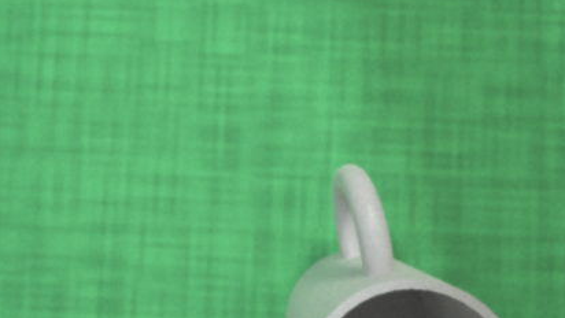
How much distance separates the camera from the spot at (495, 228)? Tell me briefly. About 297 mm.
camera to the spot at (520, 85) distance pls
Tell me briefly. Maybe 301 mm.
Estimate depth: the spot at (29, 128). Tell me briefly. 291 mm.
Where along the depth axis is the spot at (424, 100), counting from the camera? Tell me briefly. It's roughly 299 mm from the lens.
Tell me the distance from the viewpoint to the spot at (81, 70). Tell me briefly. It's 293 mm away.
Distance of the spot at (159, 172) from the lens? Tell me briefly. The spot at (159, 172) sits about 292 mm away.
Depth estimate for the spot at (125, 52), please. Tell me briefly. Its depth is about 294 mm.
